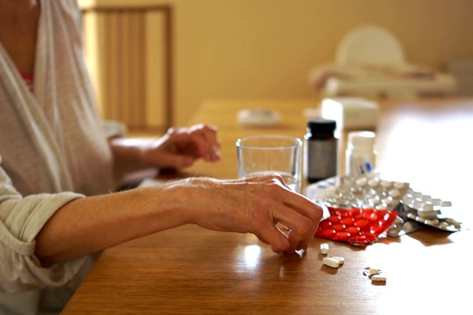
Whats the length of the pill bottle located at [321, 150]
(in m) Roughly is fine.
0.1 m
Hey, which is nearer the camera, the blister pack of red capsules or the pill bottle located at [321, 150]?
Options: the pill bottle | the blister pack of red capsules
the blister pack of red capsules
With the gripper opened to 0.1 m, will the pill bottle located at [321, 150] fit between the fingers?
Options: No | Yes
Yes
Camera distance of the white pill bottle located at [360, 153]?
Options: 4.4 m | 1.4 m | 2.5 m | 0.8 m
1.4 m
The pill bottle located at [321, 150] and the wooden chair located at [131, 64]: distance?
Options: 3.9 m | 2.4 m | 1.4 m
2.4 m
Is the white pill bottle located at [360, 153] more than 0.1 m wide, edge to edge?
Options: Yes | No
No
